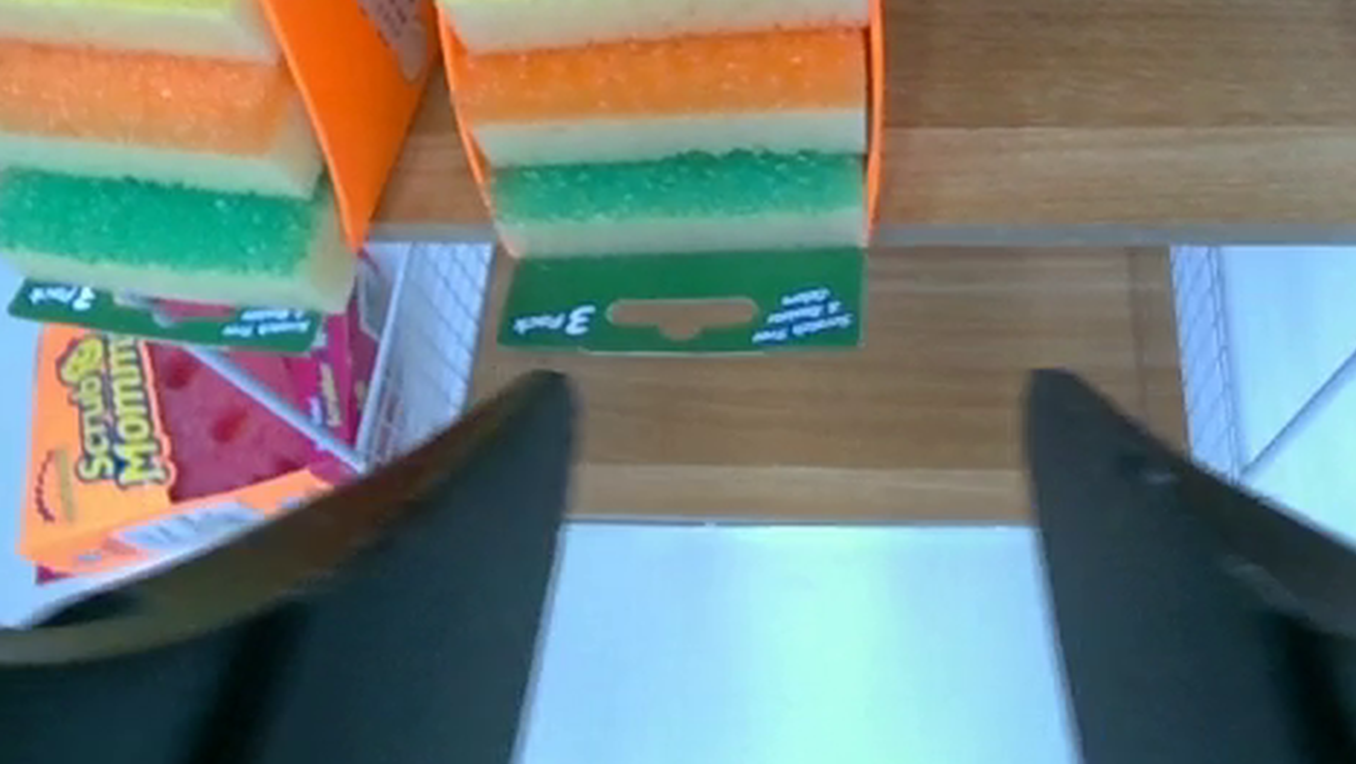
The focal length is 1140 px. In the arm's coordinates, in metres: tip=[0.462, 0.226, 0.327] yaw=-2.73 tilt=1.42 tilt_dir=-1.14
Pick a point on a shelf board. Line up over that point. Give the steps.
Shelf board: pixel (1160, 33)
Spot straight below the gripper: (880, 731)
Offset right in the image ≈ 0.070 m
Offset up in the image ≈ 0.097 m
Image right, in the arm's axes = (cos(yaw), sin(yaw)) = (cos(-2.73), sin(-2.73)) = (-0.916, -0.400)
Image up, in the arm's axes = (-sin(yaw), cos(yaw)) = (0.400, -0.916)
Move = offset right × image right + offset up × image up = 0.070 × (-0.916, -0.400) + 0.097 × (0.400, -0.916) = (-0.025, -0.117) m
Target = tip + move = (0.462, 0.226) + (-0.025, -0.117) = (0.437, 0.109) m
Length of the move = √((-0.025)² + (-0.117)²) = 0.120 m
Lined up already (within 0.02 m)? 0.120 ≥ 0.02, so no
